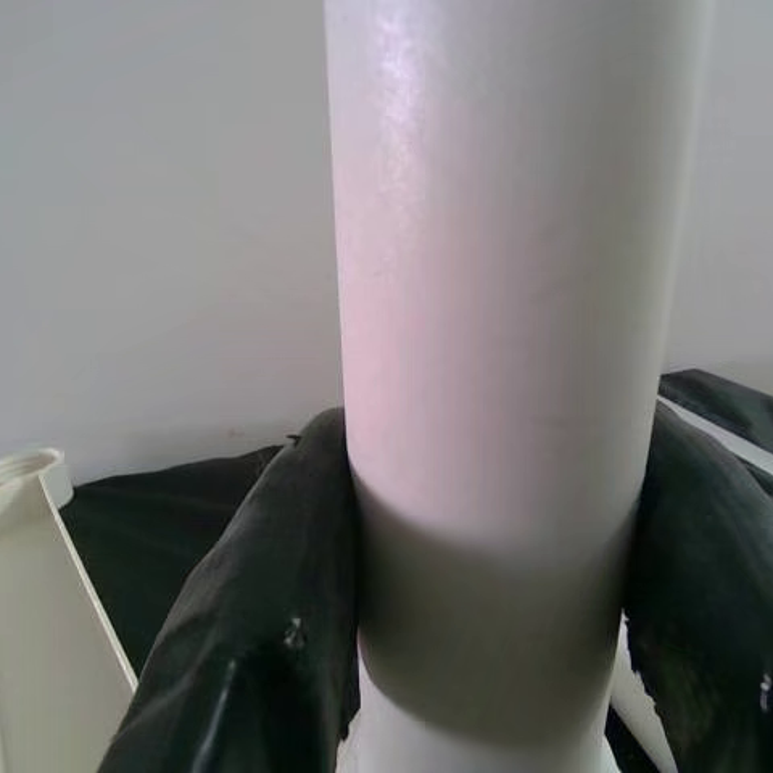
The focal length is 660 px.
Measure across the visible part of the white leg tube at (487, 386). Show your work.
True size ≈ 3.3 cm
Opposite edges: (345, 386), (654, 386)
Size in the image = 654 - 345 = 309 px
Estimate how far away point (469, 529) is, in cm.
6.7
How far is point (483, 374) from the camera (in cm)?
6.2
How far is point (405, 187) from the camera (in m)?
0.061
